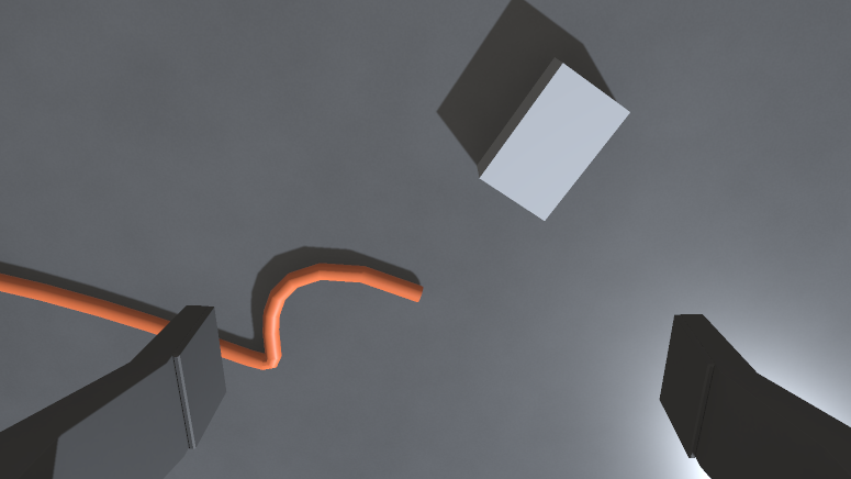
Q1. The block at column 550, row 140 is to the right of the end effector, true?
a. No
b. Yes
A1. b

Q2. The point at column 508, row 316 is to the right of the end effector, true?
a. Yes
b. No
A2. a

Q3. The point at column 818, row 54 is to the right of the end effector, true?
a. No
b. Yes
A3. b

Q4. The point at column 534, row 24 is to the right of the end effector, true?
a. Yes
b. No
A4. a

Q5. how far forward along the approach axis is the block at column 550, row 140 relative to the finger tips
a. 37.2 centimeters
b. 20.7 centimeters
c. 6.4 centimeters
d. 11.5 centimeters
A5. c

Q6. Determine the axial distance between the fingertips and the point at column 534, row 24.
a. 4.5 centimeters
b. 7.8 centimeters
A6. b

